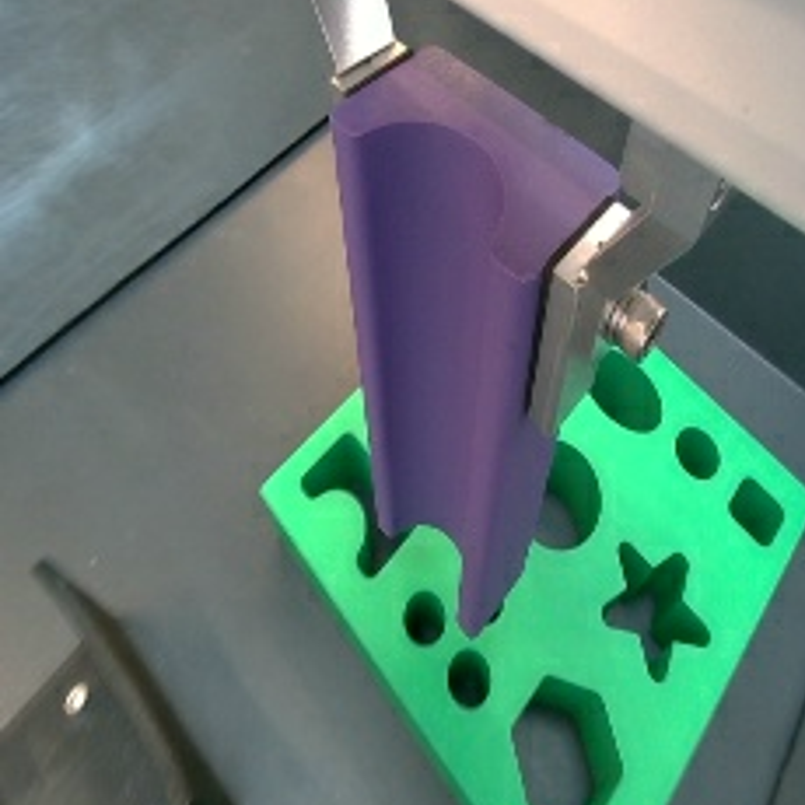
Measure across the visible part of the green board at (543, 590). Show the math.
Actual size: about 24.3 cm
Edge pixels: (393, 692), (762, 445)
Size in the image = sqrt((762 - 393)^2 + (692 - 445)^2) = 444 px
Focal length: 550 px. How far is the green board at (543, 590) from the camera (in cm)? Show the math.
Distance from the camera = focal length * actual size / size in the image = 550 * 24.3 / 444 = 30.1 cm
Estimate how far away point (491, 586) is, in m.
0.196
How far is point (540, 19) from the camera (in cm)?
8.0
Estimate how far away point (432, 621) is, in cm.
31.0
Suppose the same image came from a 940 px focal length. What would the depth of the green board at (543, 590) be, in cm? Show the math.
Distance from the camera = focal length * actual size / size in the image = 940 * 24.3 / 444 = 51.4 cm
